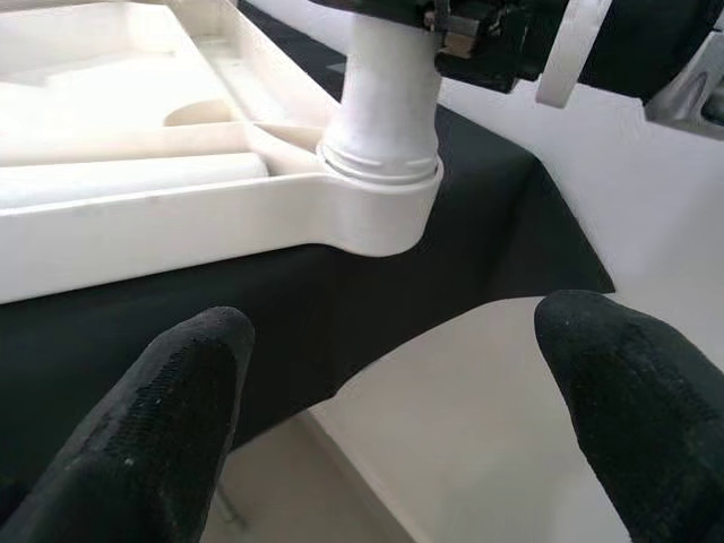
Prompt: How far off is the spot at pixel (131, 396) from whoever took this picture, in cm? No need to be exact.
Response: 6 centimeters.

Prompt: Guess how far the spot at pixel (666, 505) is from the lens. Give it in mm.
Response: Depth: 62 millimeters.

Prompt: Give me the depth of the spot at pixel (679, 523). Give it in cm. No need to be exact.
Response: Approximately 6 centimeters.

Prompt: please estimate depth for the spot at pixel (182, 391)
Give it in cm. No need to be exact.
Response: It's about 7 centimeters away.

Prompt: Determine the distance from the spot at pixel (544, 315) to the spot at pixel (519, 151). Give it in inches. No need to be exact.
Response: Estimated: 12 inches.

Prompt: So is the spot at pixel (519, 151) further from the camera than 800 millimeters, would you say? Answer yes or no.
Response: No.

